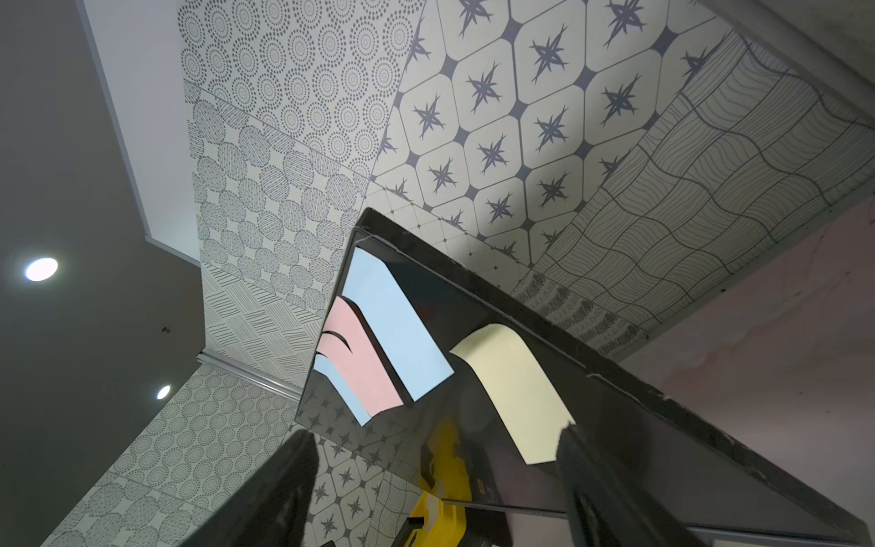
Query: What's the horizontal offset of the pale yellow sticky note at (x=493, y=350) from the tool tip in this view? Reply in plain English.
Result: The left/right gap between the gripper fingers and the pale yellow sticky note at (x=493, y=350) measures 33 mm right.
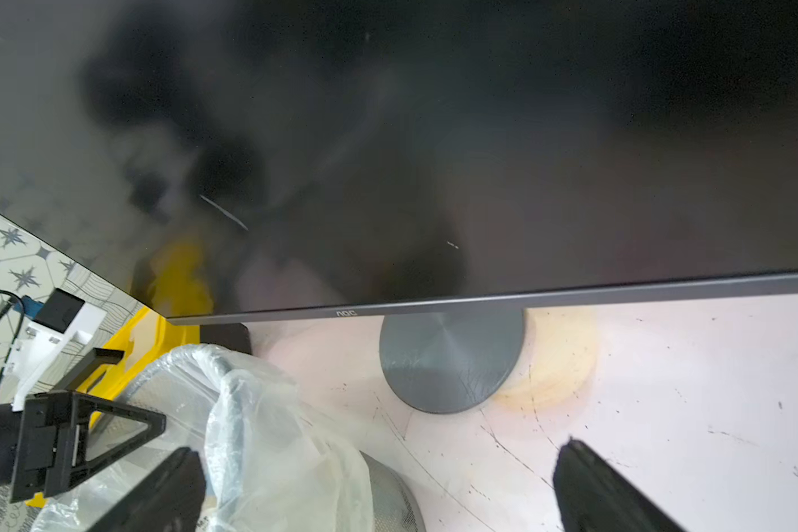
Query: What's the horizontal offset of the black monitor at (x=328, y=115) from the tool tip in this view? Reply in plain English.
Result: The left/right gap between the gripper fingers and the black monitor at (x=328, y=115) measures 24 mm left.
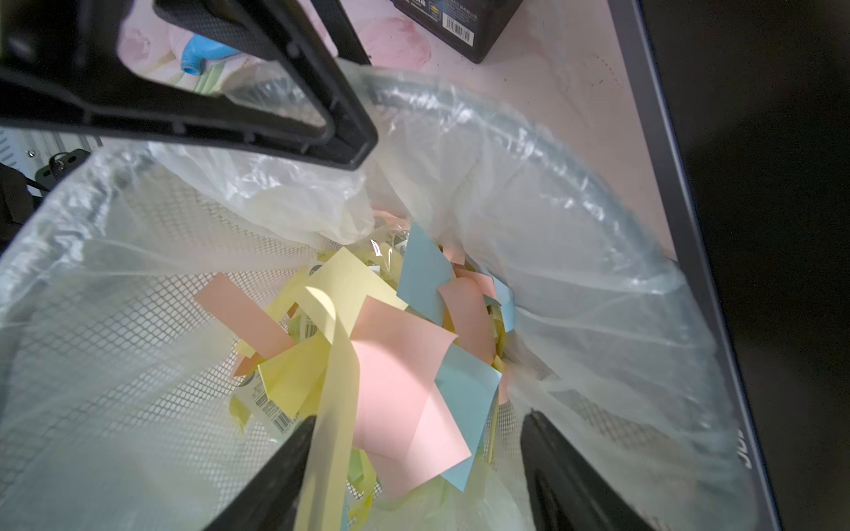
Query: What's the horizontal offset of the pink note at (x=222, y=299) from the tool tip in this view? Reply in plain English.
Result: The left/right gap between the gripper fingers and the pink note at (x=222, y=299) measures 110 mm left.
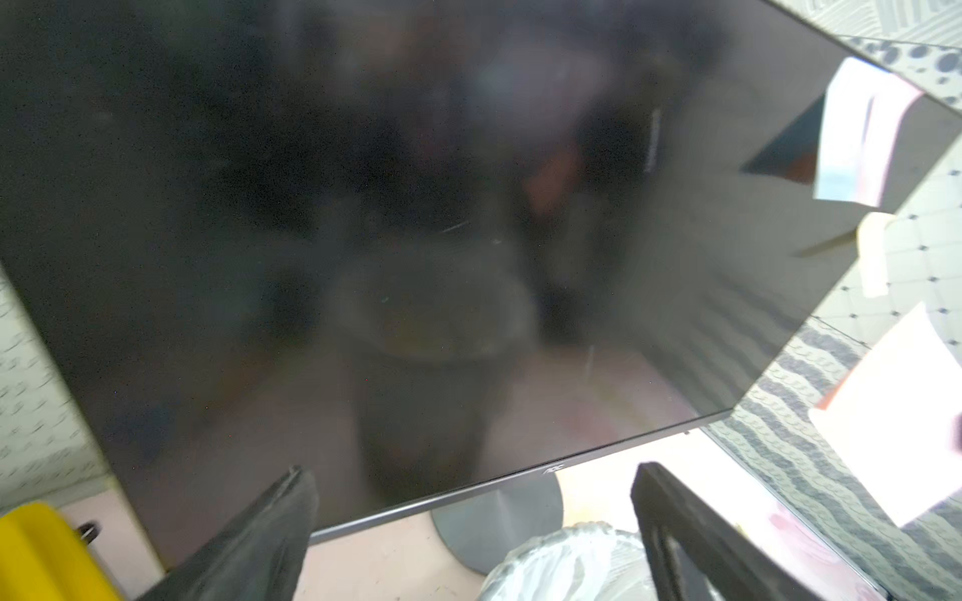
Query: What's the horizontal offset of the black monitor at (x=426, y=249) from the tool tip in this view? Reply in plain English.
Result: The left/right gap between the gripper fingers and the black monitor at (x=426, y=249) measures 24 mm left.
